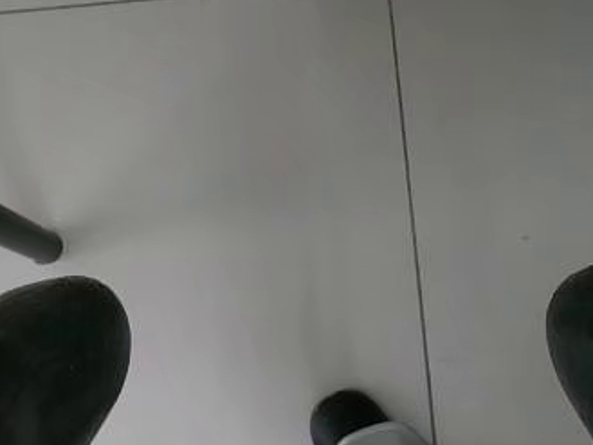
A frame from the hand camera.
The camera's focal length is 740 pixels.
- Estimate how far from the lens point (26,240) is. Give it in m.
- 0.566 metres
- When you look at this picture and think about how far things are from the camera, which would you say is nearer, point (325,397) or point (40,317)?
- point (40,317)
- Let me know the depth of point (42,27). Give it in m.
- 0.698 metres
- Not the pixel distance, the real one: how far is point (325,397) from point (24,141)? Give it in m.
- 0.360 metres
